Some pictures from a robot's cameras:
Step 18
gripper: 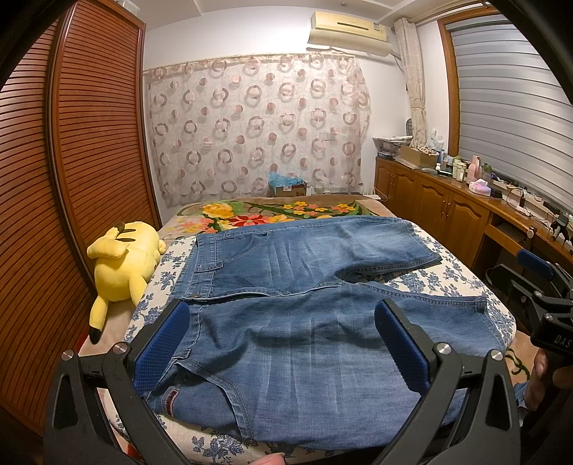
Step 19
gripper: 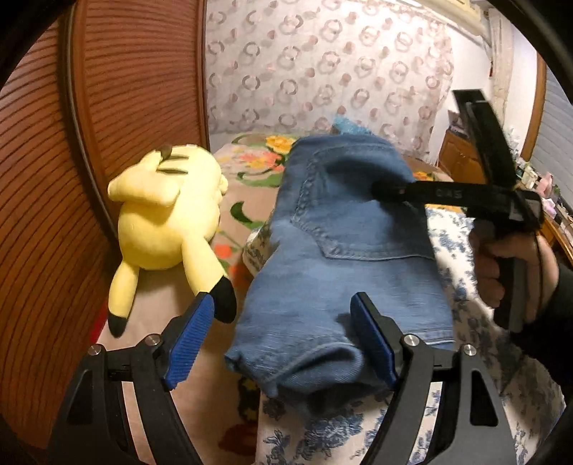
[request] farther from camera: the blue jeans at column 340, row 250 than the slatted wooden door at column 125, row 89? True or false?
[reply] False
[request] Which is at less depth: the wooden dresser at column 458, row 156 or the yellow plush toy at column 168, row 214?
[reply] yellow plush toy
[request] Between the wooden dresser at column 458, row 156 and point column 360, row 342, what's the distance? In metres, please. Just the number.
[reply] 2.163
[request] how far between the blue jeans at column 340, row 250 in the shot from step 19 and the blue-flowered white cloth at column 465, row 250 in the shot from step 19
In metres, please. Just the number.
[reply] 0.234
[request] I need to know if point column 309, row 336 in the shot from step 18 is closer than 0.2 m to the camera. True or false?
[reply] False
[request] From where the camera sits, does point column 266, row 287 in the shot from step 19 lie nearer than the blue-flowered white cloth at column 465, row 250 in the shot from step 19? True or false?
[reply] True
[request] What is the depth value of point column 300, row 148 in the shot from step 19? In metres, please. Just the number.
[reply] 0.223
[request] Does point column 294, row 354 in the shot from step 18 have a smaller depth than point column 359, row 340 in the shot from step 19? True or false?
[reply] False
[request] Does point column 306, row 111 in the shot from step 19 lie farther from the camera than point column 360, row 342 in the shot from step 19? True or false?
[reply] True
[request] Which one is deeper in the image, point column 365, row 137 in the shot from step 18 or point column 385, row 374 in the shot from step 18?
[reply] point column 365, row 137 in the shot from step 18
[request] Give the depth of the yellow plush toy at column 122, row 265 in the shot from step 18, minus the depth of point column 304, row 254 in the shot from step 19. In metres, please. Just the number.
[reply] 0.365
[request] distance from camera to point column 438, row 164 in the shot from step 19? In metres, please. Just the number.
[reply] 1.694
